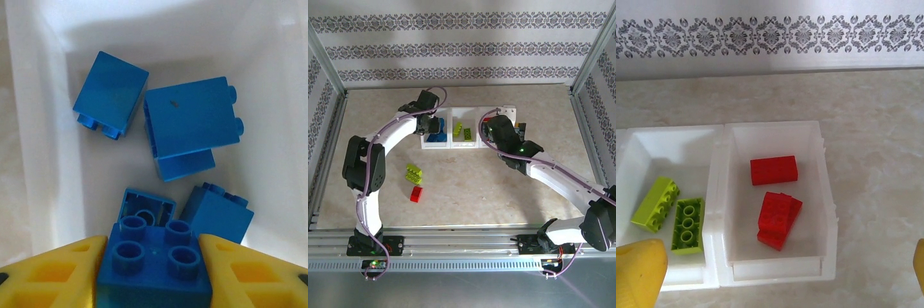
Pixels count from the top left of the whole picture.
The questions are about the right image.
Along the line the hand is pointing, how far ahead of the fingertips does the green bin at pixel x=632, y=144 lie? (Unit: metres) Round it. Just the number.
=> 0.21
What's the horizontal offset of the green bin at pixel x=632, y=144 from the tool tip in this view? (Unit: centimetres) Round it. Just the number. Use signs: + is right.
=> -19
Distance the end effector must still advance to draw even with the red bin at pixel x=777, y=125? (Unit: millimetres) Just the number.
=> 238
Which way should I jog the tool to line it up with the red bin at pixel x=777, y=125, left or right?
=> left
